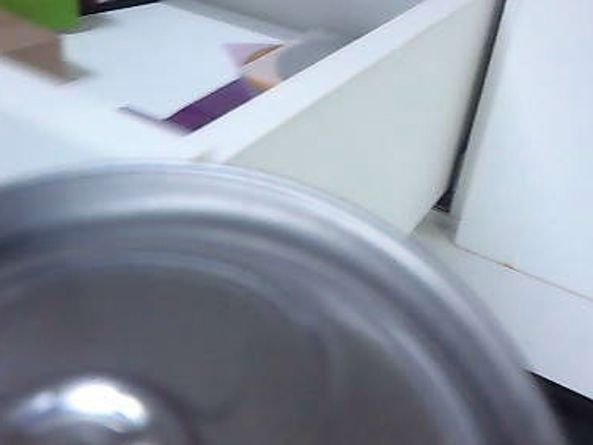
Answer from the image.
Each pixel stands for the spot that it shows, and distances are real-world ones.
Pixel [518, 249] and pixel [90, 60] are 33.2 cm apart.
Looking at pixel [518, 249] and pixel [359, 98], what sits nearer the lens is pixel [359, 98].
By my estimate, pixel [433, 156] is 40.5 cm from the camera.
